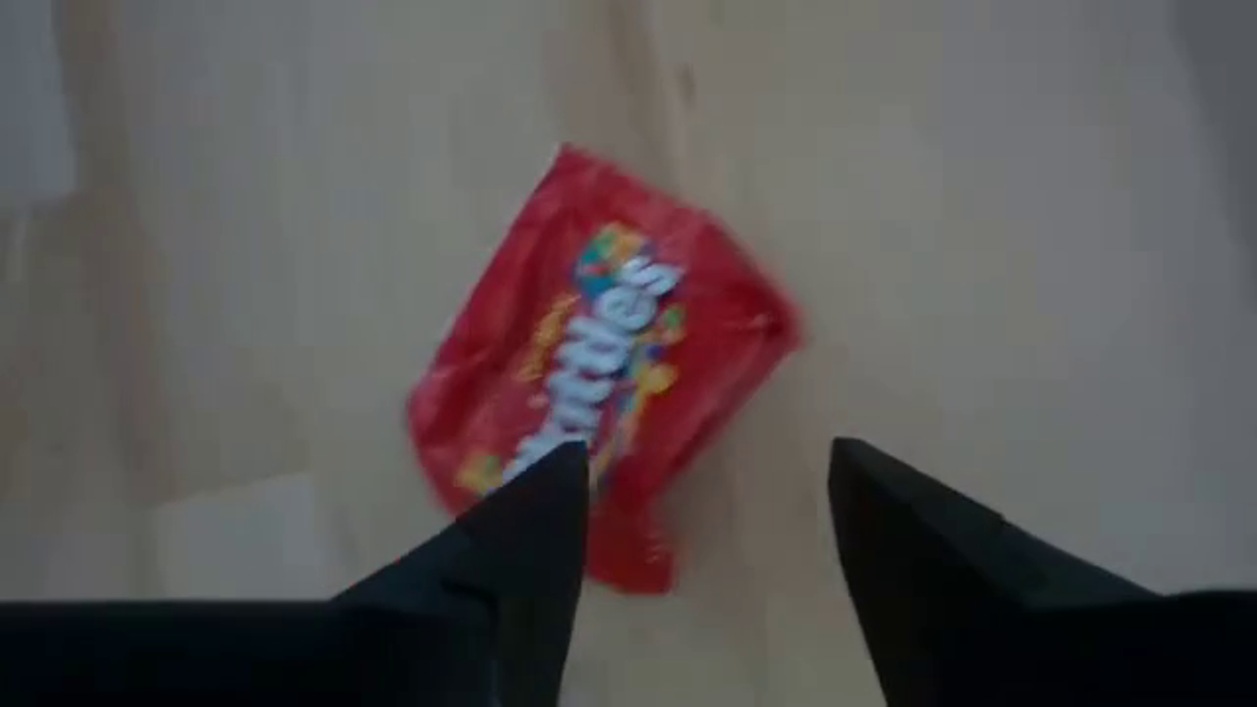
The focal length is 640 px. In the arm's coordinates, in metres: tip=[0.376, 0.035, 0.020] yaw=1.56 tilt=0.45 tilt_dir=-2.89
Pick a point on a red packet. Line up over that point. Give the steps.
Red packet: pixel (600, 354)
Going straight down, the gripper lands at: (700, 456)
Error right in the image ≈ -0.019 m
Error up in the image ≈ 0.021 m
Image right, in the arm's axes = (cos(yaw), sin(yaw)) = (cos(1.56), sin(1.56)) = (0.011, 1.000)
Image up, in the arm's axes = (-sin(yaw), cos(yaw)) = (-1.000, 0.011)
Move = error right × image right + error up × image up = -0.019 × (0.011, 1.000) + 0.021 × (-1.000, 0.011) = (-0.021, -0.019) m
Goal = tip + move = (0.376, 0.035) + (-0.021, -0.019) = (0.355, 0.016) m
Distance to move = √((-0.021)² + (-0.019)²) = 0.028 m
Already lined up (within 0.02 m)? 0.028 ≥ 0.02, so no
